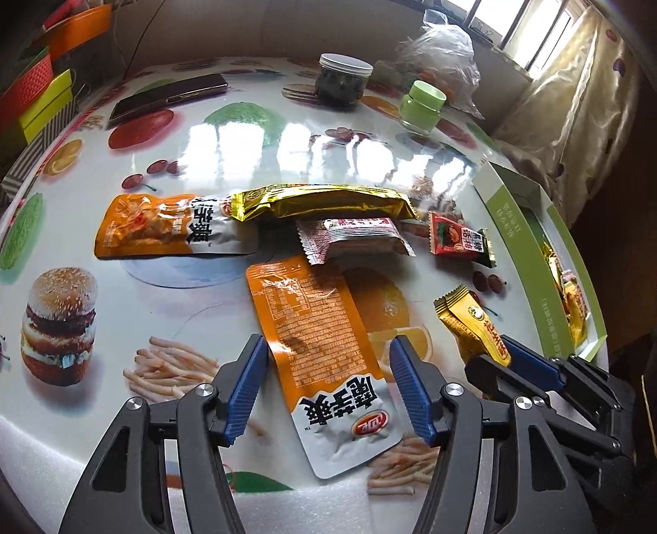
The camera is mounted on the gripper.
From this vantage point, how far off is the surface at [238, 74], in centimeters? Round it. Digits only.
28
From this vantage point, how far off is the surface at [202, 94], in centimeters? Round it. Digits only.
23
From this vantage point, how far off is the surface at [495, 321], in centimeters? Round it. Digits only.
17
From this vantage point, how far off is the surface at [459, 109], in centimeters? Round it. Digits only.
38
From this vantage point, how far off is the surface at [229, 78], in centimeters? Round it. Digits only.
27
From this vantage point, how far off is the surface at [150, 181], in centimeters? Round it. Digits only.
16
